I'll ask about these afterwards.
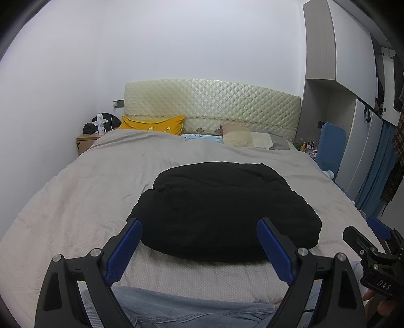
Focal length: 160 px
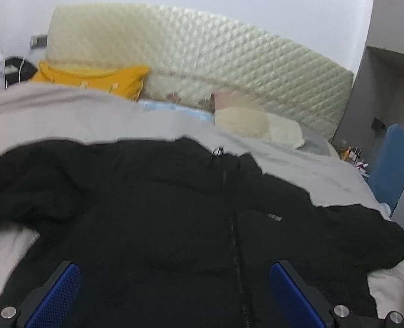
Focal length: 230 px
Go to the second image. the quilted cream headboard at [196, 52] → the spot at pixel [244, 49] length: 9.5 inches
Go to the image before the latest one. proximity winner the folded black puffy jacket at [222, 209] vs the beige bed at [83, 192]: The folded black puffy jacket
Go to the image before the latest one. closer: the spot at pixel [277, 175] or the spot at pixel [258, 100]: The spot at pixel [277, 175]
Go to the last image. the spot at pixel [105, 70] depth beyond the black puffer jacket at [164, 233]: 29.0 inches
